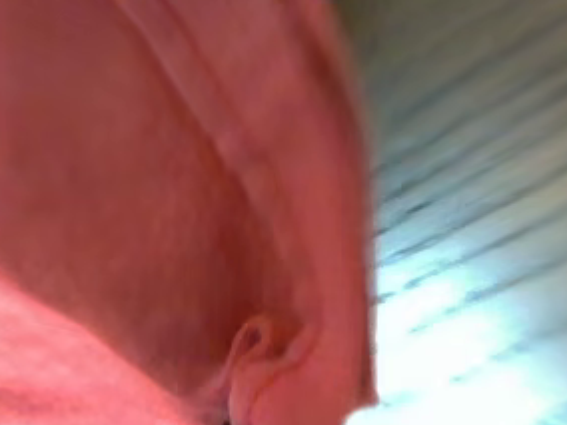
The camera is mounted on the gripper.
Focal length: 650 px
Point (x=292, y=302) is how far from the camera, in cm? 10.6 centimeters
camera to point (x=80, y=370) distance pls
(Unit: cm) 11.2 centimeters
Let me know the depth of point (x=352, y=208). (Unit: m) 0.102 meters
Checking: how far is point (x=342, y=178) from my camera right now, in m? 0.100 meters
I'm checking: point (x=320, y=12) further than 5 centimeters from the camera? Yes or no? yes
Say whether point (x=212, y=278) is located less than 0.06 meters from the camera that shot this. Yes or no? no
